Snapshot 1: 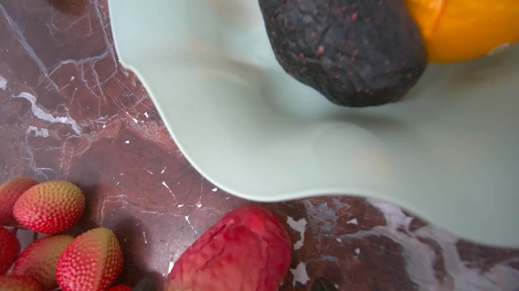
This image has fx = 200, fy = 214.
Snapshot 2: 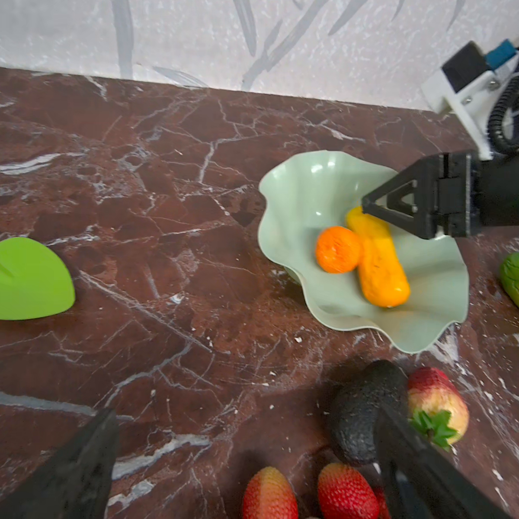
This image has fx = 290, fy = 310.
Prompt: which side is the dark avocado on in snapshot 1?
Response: right

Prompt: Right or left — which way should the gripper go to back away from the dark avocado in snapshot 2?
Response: left

